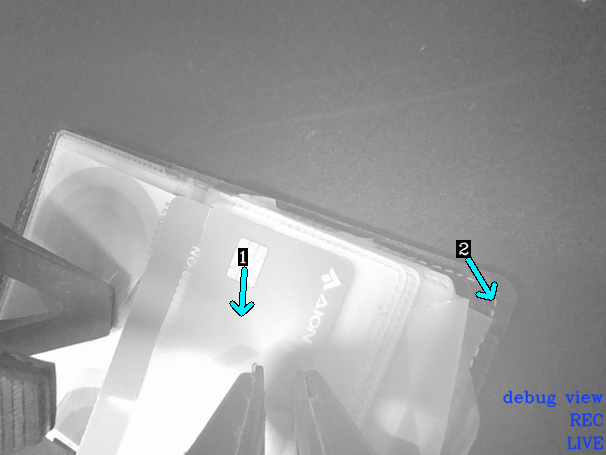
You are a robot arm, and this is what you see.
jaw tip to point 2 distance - 5.2 centimetres
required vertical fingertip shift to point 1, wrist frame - up by 1.2 centimetres
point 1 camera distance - 10.5 centimetres
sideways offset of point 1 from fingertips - left by 1.0 centimetres
